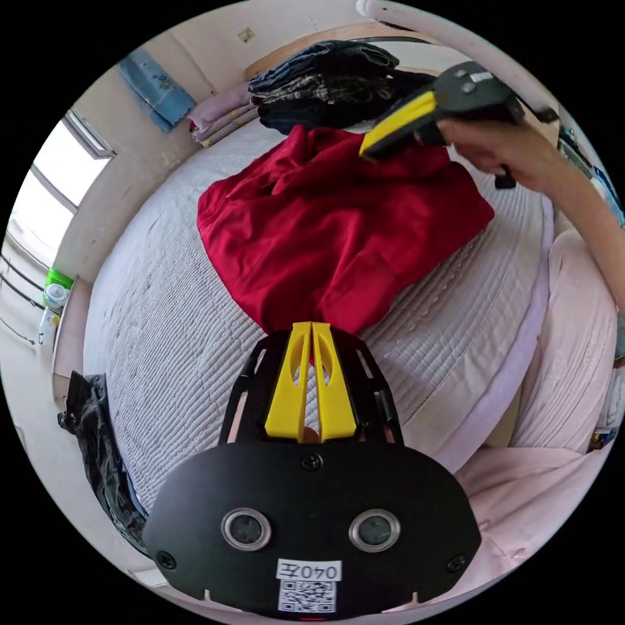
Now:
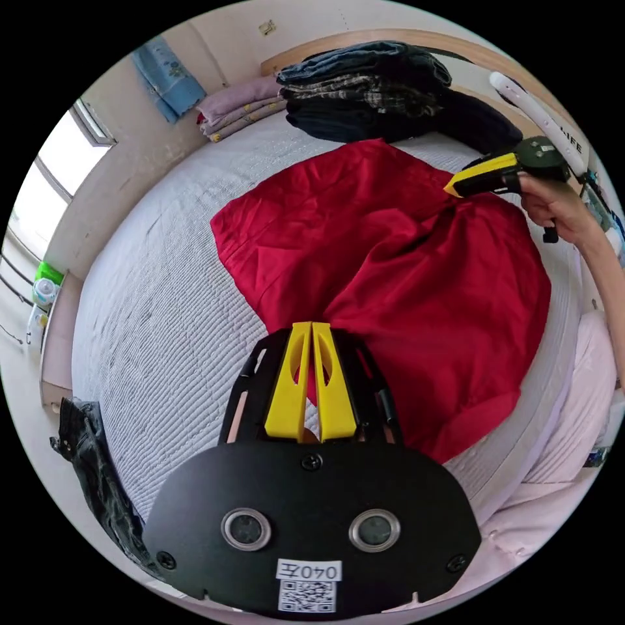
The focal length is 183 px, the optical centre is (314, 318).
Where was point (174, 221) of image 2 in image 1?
[171, 216]
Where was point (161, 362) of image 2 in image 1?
[154, 313]
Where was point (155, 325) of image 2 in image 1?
[152, 290]
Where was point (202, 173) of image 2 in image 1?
[194, 176]
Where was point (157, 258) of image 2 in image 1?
[157, 245]
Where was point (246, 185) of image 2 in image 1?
hidden
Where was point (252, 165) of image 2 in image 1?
[232, 164]
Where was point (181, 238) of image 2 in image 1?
[175, 227]
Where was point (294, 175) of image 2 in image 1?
[254, 166]
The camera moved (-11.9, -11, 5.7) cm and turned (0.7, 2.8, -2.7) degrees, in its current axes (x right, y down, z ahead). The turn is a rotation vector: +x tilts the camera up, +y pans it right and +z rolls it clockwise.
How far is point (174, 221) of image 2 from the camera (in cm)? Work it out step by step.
In image 1: (171, 216)
Lens distortion: too large to triangulate
Depth ≈ 47.9 cm
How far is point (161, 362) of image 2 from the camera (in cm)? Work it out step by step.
In image 1: (154, 313)
Lens distortion: too large to triangulate
Depth ≈ 27.3 cm
